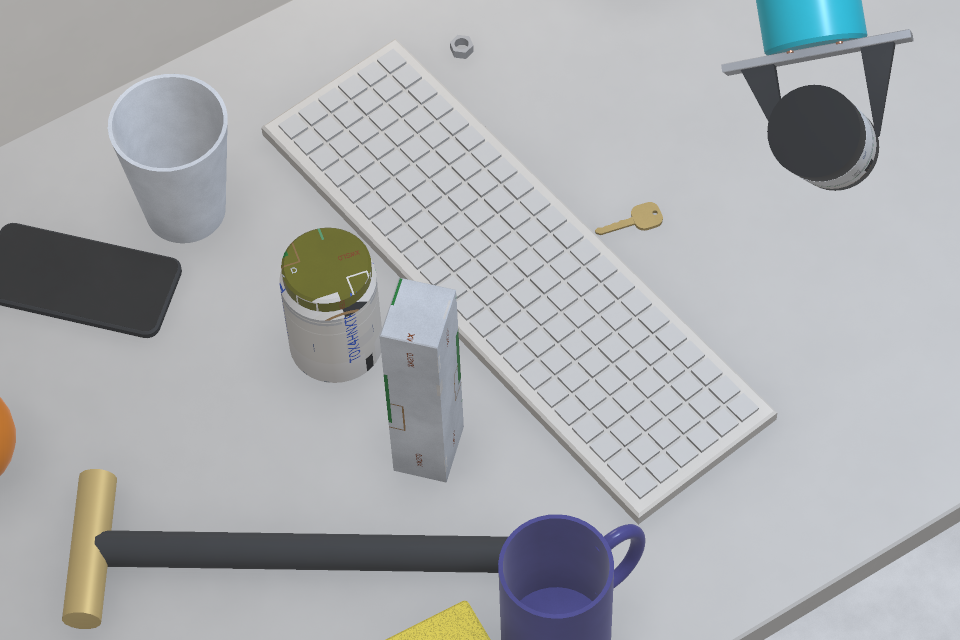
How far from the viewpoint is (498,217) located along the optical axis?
2024mm

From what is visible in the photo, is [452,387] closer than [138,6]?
Yes

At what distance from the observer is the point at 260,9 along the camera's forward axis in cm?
272.5

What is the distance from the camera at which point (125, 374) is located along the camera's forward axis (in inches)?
77.83

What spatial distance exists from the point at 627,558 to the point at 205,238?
0.42 metres

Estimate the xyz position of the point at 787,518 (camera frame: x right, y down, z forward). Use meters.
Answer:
(0.214, 0.138, 1.904)

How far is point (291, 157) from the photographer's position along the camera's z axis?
6.752 feet

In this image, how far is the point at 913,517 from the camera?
6.240 ft

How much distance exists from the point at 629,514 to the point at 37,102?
0.97 m

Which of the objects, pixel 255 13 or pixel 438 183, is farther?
pixel 255 13

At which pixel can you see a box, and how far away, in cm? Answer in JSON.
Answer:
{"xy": [422, 378], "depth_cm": 180.6}

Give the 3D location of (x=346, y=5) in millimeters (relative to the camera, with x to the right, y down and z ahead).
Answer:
(-105, -247, 2148)

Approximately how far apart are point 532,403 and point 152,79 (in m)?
0.36

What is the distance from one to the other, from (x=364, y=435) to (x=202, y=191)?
0.21 meters

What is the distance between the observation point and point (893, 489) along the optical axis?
1914 millimetres

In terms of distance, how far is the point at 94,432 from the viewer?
1952 mm

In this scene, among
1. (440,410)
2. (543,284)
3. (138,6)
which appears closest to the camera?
(440,410)

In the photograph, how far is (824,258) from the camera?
2.02 m

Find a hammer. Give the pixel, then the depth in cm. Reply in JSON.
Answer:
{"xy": [240, 550], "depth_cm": 187.3}
